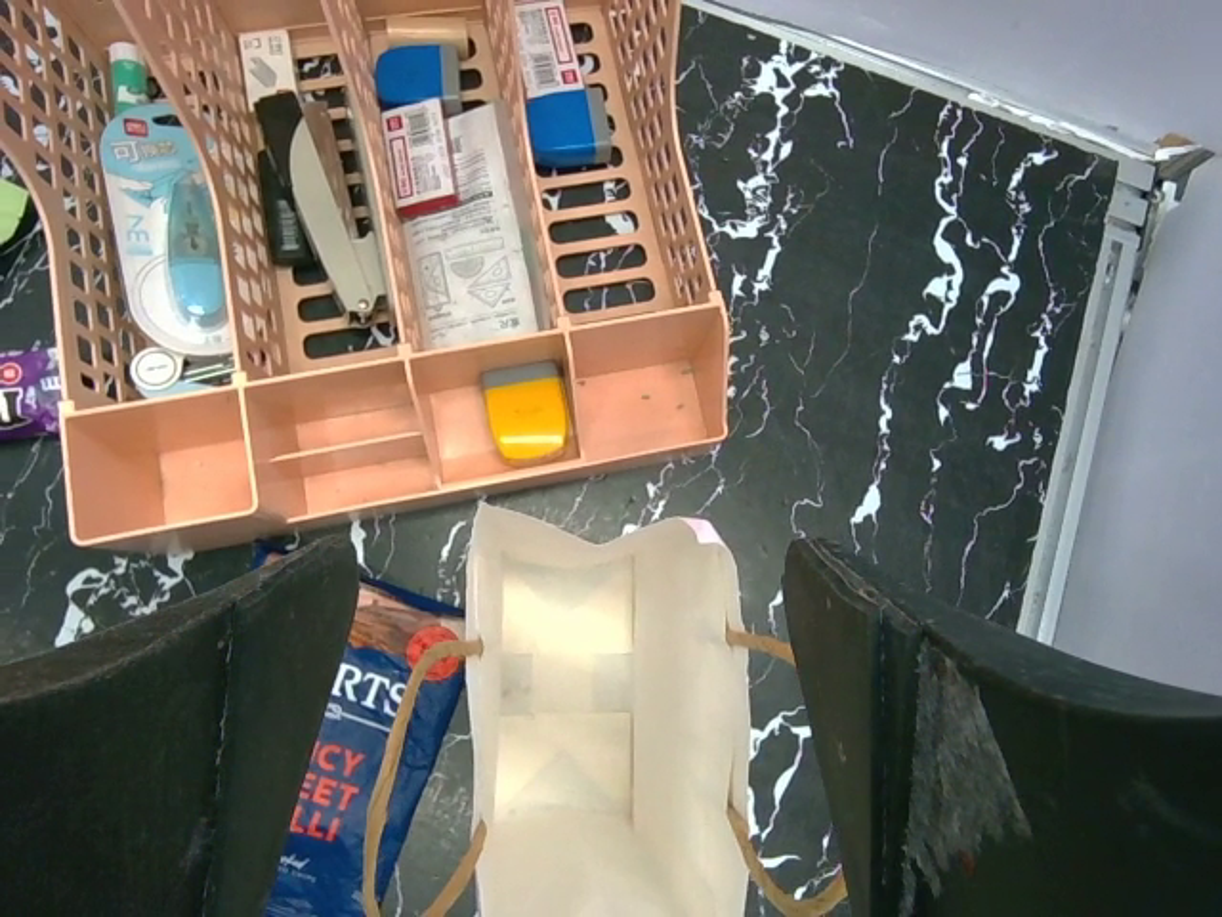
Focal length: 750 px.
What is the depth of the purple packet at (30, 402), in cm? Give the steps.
Actual span ~ 4.8 cm
Edges: (30, 350), (30, 436)
Span in the image = 436 - 350 = 86 px
Distance = focal length * actual span / span in the image = 750 * 4.8 / 86 = 41.9 cm
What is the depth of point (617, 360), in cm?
44.0
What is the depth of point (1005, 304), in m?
0.50
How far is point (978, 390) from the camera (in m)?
0.49
